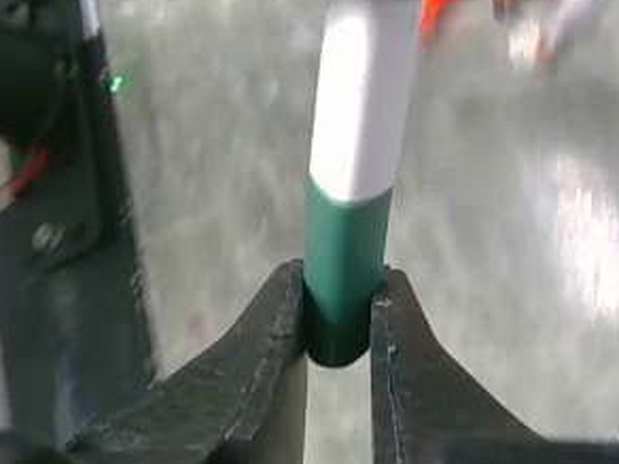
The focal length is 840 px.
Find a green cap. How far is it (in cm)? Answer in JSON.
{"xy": [350, 236], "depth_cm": 12.5}
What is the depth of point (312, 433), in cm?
34.3
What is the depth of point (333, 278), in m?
0.129
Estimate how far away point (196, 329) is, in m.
0.387
